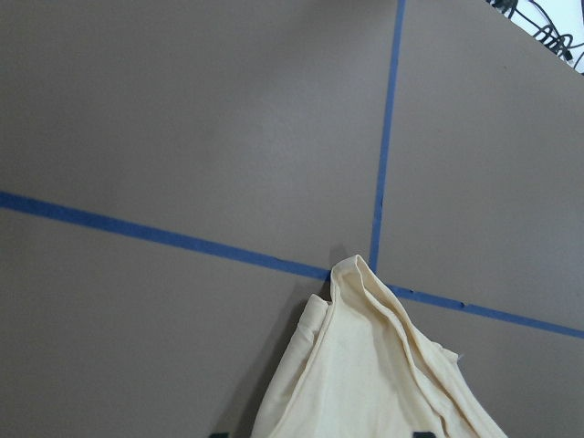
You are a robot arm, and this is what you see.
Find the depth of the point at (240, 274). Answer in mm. 322 mm
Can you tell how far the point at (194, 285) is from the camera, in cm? 30.4 cm
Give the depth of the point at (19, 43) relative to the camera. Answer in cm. 27.2 cm
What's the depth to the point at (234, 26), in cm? 35.5 cm
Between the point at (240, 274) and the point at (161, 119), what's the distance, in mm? 128 mm
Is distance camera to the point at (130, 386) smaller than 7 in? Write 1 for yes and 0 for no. 0
